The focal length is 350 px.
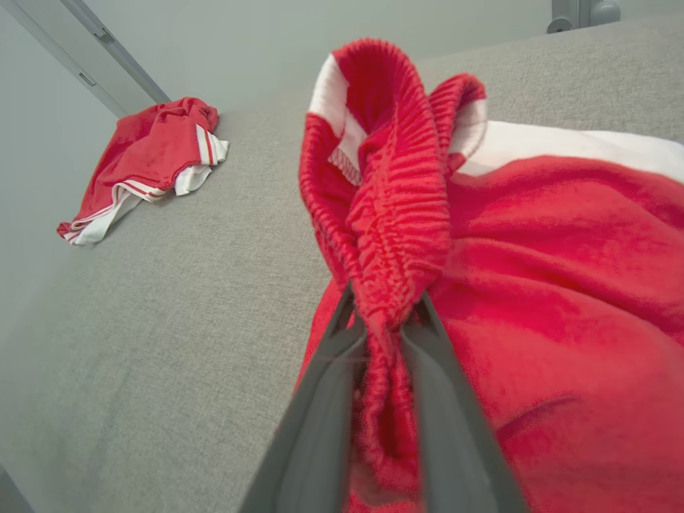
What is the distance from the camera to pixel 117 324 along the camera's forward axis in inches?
12.04

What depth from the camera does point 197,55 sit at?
776mm

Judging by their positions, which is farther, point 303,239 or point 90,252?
point 90,252

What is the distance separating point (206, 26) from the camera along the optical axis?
0.701 m

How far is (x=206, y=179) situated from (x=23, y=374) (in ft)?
0.834

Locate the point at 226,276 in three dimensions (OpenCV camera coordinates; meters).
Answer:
(-0.084, 0.015, 0.266)

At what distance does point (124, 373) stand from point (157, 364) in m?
0.036

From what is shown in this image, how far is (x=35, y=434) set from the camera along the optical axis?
0.284 m

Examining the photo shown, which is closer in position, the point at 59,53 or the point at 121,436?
the point at 121,436

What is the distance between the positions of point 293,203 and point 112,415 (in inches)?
7.68

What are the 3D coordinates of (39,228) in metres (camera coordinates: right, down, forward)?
(-0.579, -0.054, 0.699)

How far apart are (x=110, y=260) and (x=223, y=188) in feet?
0.480

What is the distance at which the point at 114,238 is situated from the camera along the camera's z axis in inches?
16.05

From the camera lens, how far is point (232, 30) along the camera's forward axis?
27.08 inches

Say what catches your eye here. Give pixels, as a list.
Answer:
- ribbed waistband (400, 199)

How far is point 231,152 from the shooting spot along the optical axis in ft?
1.289

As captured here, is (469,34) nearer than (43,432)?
No

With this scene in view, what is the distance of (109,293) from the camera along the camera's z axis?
0.342 m
